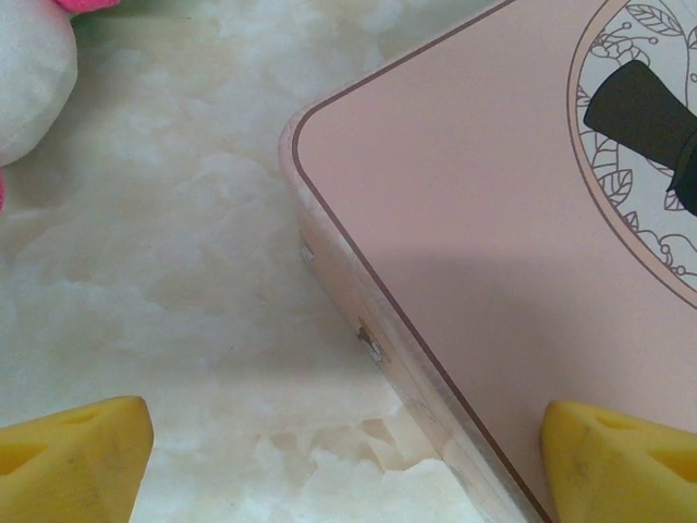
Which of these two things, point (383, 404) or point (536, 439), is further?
point (383, 404)

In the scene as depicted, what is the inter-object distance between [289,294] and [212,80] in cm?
11.3

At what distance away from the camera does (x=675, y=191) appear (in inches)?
4.34

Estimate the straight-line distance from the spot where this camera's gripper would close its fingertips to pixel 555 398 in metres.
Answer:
0.047

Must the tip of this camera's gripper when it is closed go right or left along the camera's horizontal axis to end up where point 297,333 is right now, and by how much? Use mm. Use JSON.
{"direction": "left", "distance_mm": 19}

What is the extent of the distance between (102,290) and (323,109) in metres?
0.129

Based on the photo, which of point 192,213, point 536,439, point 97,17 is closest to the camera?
point 536,439

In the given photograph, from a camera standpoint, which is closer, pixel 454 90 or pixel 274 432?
pixel 454 90

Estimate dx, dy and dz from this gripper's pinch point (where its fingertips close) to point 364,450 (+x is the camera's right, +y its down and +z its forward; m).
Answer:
(0.008, 0.040, 0.078)

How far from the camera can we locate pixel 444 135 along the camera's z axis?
4.33 inches

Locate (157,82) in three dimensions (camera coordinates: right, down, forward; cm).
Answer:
(-8.9, -8.8, 20.5)

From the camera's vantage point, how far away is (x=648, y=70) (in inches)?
4.67

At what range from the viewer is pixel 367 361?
180 millimetres

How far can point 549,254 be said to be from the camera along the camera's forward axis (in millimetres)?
102

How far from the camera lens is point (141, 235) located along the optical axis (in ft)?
0.613

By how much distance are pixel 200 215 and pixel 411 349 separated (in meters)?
0.130

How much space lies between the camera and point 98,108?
200 mm

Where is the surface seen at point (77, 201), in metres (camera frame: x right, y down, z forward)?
(-0.117, -0.029, 0.189)

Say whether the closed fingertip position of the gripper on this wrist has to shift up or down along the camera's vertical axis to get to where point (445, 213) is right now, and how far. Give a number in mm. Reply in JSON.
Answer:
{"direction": "up", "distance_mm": 47}

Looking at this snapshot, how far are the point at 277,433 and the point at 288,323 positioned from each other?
0.145ft

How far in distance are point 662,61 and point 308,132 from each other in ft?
0.335

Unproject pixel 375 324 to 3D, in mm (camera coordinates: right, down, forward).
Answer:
(9, 15, 111)

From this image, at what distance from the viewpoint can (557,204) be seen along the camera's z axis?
0.106 meters

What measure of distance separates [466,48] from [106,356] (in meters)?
0.173

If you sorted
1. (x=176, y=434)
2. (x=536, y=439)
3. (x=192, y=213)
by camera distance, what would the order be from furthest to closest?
(x=192, y=213)
(x=176, y=434)
(x=536, y=439)

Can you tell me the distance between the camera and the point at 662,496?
0.060 metres

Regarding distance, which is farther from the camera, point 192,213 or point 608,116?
point 192,213
